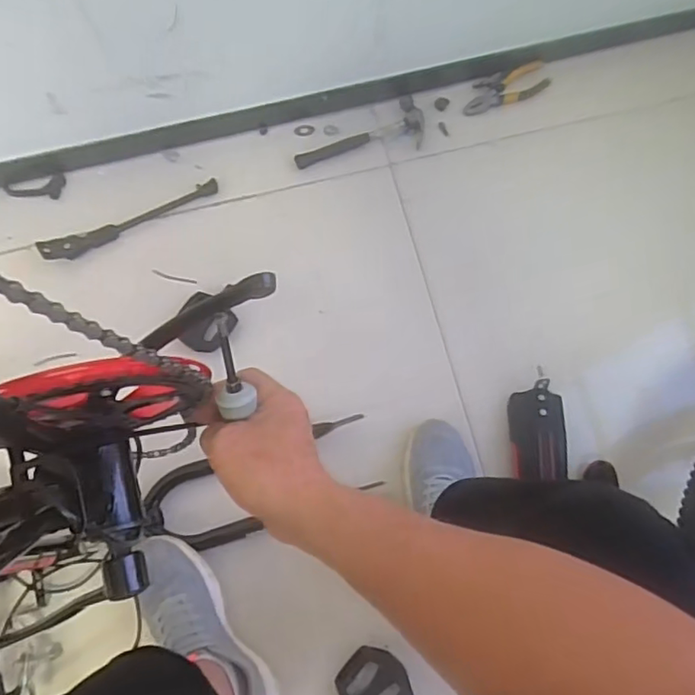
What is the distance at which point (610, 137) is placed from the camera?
1.029m

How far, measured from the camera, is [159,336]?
388mm

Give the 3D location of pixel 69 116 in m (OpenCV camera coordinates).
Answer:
(-0.404, -0.337, 0.858)

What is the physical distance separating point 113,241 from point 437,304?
0.514m

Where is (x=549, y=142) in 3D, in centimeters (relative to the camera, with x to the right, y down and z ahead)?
(35.2, -35.6, 102.6)

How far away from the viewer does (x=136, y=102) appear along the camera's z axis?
2.842 ft

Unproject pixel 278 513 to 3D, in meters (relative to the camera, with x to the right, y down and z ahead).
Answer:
(-0.042, 0.101, 0.360)

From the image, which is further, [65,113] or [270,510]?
[65,113]

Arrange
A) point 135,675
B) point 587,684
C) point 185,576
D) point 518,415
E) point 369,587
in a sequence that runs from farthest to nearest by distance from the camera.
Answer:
point 518,415
point 185,576
point 135,675
point 369,587
point 587,684

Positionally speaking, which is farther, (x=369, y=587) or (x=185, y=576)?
(x=185, y=576)

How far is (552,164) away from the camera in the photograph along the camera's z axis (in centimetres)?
102.0

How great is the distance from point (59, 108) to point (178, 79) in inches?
6.91

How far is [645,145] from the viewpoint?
1.024m

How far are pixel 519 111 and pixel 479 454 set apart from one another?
580 mm

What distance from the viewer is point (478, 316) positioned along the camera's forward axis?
0.898 m

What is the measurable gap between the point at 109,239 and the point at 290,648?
65.8 cm

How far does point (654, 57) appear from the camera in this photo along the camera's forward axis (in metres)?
0.969

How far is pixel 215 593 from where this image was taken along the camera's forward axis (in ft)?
2.597

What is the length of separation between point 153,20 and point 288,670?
0.875m

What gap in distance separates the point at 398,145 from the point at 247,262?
313 mm

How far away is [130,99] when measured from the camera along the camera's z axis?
0.861 metres

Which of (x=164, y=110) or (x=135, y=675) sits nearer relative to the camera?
(x=135, y=675)

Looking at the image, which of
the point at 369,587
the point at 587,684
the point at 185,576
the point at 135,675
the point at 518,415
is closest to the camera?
the point at 587,684
